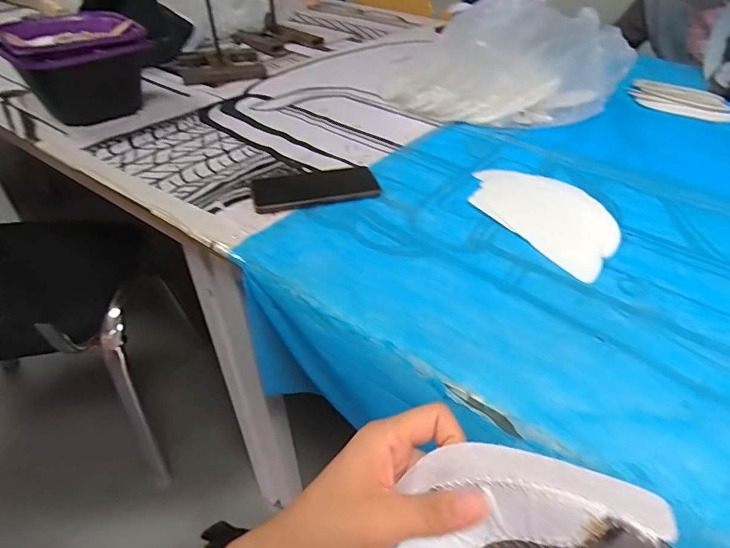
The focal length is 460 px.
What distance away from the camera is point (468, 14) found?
2.341 feet

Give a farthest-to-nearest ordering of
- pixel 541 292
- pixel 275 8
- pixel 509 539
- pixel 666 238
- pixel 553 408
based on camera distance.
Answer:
pixel 275 8 → pixel 666 238 → pixel 541 292 → pixel 553 408 → pixel 509 539

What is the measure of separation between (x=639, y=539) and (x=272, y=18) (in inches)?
53.61

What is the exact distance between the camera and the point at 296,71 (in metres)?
1.036

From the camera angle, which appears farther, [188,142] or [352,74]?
[352,74]

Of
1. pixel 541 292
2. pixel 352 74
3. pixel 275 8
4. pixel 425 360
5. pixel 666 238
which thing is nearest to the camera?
pixel 425 360

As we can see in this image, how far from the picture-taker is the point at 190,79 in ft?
3.355

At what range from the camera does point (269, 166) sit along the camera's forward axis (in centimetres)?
68.7

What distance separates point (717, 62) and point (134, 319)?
63.60 inches

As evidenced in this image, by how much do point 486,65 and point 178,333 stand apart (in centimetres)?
123.7

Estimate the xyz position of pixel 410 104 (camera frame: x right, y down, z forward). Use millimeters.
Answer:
(85, -309, 845)

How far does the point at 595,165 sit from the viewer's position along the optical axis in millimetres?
687

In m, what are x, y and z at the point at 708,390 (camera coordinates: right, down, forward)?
(0.295, 0.100, 0.376)

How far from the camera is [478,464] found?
0.838 feet

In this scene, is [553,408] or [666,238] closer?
[553,408]

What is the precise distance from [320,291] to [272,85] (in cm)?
65.9

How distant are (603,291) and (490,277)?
0.392 feet

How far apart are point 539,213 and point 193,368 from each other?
0.947m

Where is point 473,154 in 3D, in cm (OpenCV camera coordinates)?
(17.1, -18.7, 71.2)

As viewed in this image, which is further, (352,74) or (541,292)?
(352,74)

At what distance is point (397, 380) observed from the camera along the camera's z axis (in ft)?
1.347

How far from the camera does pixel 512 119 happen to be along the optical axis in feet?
2.604

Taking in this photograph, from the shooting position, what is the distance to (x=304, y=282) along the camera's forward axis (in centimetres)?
49.1
